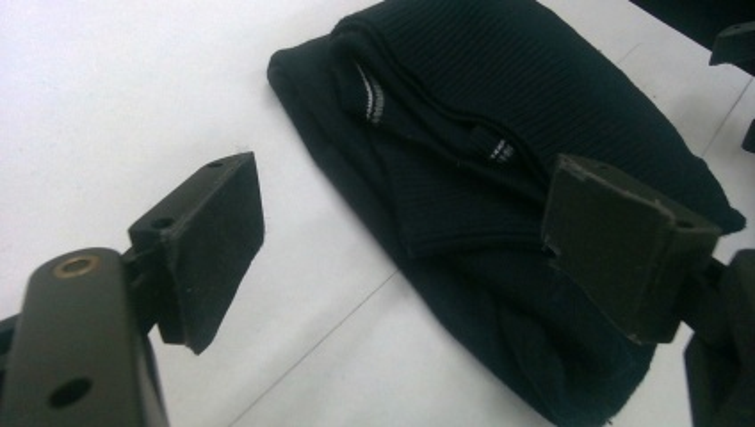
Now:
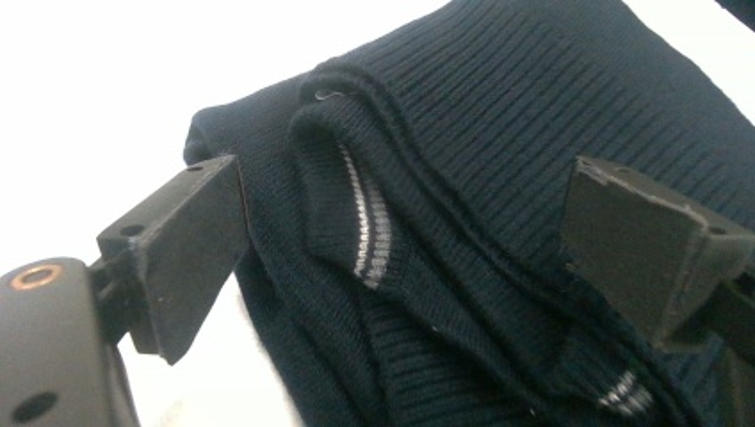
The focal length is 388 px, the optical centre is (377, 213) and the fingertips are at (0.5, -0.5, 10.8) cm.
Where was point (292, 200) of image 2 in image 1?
[331, 86]
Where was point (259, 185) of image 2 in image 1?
[313, 82]
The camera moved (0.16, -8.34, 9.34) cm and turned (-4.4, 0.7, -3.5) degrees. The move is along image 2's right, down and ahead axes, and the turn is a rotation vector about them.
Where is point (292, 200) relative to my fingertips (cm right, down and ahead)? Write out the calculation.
Same point in image 1: (331, 86)
Lens distortion: small
Without the rotation = (331, 86) rotated by (4.4, -0.7, 3.5) degrees = (334, 49)
Disparity in y = 49 - 200 = -151 px
Pixels from centre = 49 - 213 = -164 px
Depth = (focal length × move down - pixels from centre × move ahead) / disparity = (388 × (-8.34) - (-164) × 9.34) / (-151) = (-3235.92 - (-1531.76)) / (-151) = -1704.16 / (-151) = 11.3 cm
Right of the camera = (x - centre x) × depth / focal length = (292 - 377) × 11.3 / 388 = -2.5 cm
Down from the camera = (y - centre y) × depth / focal length = (200 - 213) × 11.3 / 388 = -0.4 cm
From the fingertips = (right, down, depth) - fingertips = (-2.5, -0.4, 11.3) - (0.5, -0.5, 10.8) = (-3.0, 0.1, 0.5) cm
Between the fingers? maybe
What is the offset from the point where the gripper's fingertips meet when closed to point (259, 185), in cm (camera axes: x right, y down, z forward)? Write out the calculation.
Same point in image 1: (313, 82)
Lens distortion: small
Without the rotation = (313, 82) rotated by (4.4, -0.7, 3.5) degrees = (315, 44)
Disparity in y = 44 - 185 = -141 px
Pixels from centre = 44 - 213 = -169 px
Depth = (focal length × move down - pixels from centre × move ahead) / disparity = (388 × (-8.34) - (-169) × 9.34) / (-141) = (-3235.92 - (-1578.46)) / (-141) = -1657.46 / (-141) = 11.8 cm
Right of the camera = (x - centre x) × depth / focal length = (259 - 377) × 11.8 / 388 = -3.6 cm
Down from the camera = (y - centre y) × depth / focal length = (185 - 213) × 11.8 / 388 = -0.9 cm
From the fingertips = (right, down, depth) - fingertips = (-3.6, -0.9, 11.8) - (0.5, -0.5, 10.8) = (-4.1, -0.4, 1.0) cm
Between the fingers? maybe
